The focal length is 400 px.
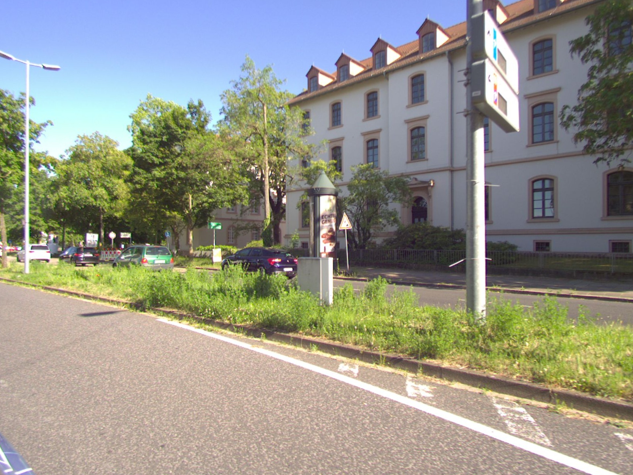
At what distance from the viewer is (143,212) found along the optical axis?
33.8 m

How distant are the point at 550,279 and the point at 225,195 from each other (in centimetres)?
2236

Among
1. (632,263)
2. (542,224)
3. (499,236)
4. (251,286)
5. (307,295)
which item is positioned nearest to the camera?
(307,295)

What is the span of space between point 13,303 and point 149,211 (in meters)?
24.9

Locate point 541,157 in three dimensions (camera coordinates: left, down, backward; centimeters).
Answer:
(-1252, -433, -2257)

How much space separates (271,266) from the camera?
17.2 metres

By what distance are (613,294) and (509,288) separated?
291 cm

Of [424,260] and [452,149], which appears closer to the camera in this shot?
[424,260]

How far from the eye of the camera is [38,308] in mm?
9301

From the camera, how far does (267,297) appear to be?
8337 millimetres

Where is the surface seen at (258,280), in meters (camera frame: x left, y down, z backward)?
(1.30, 0.94, -8.97)

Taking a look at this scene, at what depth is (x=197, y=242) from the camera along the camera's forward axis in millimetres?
46154

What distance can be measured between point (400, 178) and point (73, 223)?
5493cm

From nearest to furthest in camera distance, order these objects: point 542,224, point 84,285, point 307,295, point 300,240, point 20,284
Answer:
1. point 307,295
2. point 84,285
3. point 20,284
4. point 542,224
5. point 300,240

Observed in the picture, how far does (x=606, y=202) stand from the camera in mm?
20659

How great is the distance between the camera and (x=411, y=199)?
27416 millimetres

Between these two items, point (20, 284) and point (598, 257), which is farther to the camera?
point (598, 257)

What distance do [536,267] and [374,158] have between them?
15.0 meters

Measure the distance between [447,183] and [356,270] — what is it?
9.55 m

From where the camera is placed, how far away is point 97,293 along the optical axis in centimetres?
1056

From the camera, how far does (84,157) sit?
164ft

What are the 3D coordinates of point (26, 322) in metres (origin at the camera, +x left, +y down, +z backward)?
(5.59, 1.59, -7.68)

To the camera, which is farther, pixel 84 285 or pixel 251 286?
pixel 84 285
